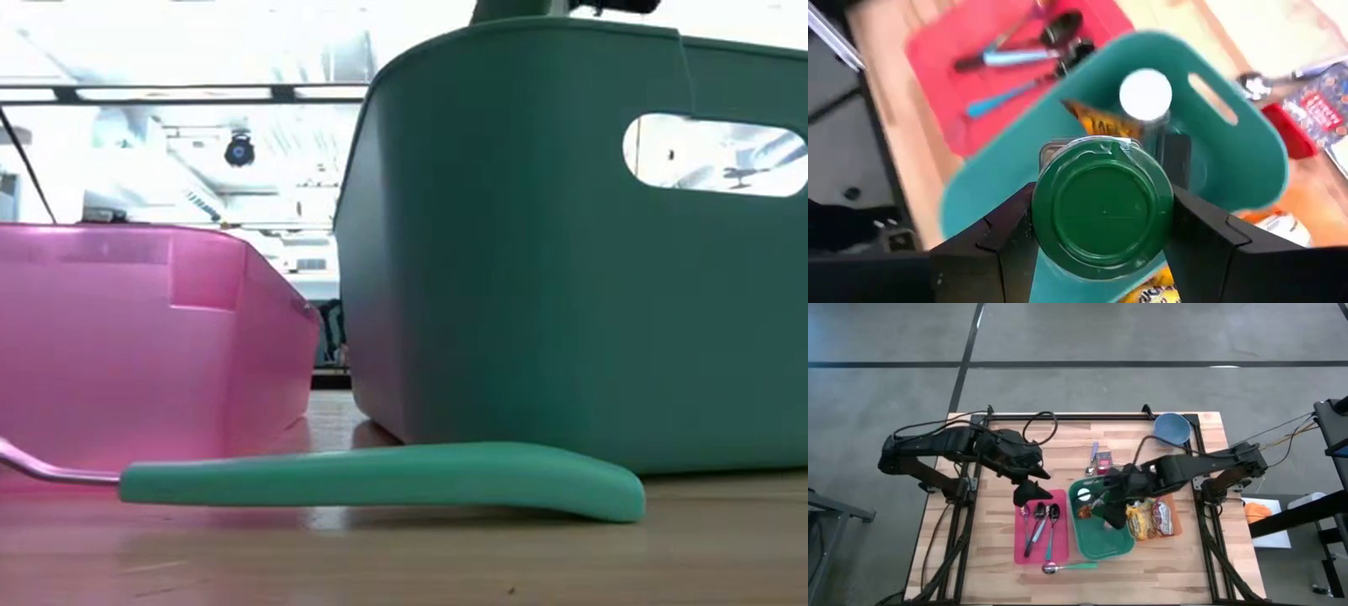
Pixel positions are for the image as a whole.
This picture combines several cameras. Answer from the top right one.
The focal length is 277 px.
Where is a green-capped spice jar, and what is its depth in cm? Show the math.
Location: (1101, 208)
Edges: (1103, 135), (1103, 279)
Span in the image = 279 - 135 = 144 px
Physical span: about 4.4 cm
Distance from the camera = focal length * physical span / span in the image = 277 * 4.4 / 144 = 8.5 cm
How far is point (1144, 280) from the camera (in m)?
0.26
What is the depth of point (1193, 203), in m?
0.08
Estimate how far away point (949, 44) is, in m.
0.42
